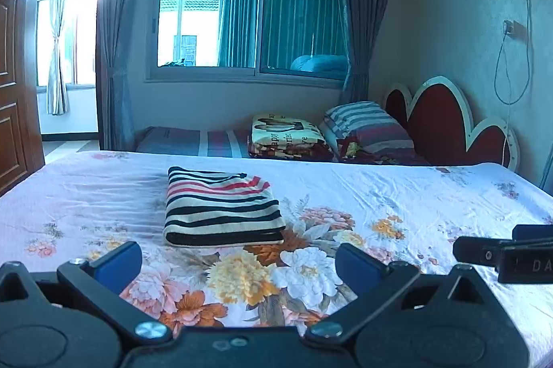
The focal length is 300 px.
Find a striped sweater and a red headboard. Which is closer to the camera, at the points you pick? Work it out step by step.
Striped sweater: pixel (212, 209), depth: about 52.8 cm
Red headboard: pixel (437, 117), depth: about 168.1 cm
Compare the depths: 52.8 < 168.1
Answer: striped sweater
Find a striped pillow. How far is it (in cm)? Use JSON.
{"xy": [364, 121], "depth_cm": 184.9}
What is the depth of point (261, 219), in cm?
51.7
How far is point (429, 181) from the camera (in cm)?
86.5
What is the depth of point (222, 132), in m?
2.227
